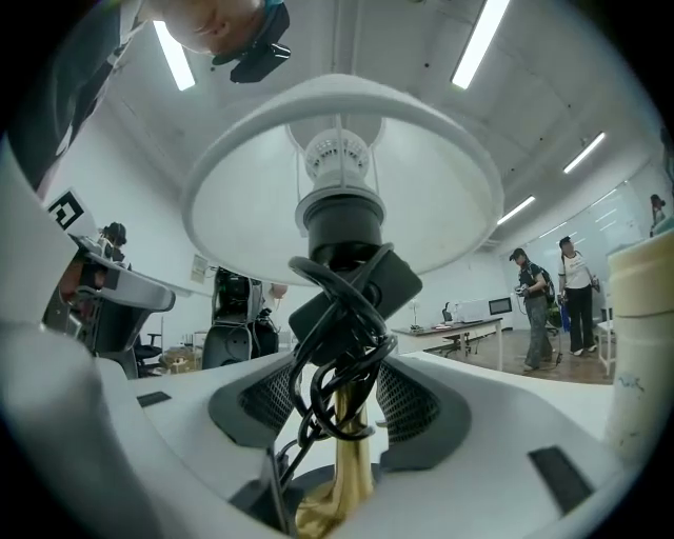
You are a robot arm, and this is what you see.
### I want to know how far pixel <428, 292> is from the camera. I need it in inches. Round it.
140 in

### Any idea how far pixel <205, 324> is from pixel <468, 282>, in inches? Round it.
255 in

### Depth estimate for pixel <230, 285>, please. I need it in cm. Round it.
81 cm

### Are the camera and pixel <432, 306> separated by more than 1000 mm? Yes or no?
yes

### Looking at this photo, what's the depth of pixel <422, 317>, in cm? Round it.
339 cm

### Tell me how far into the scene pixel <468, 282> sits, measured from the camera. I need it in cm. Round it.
364 cm

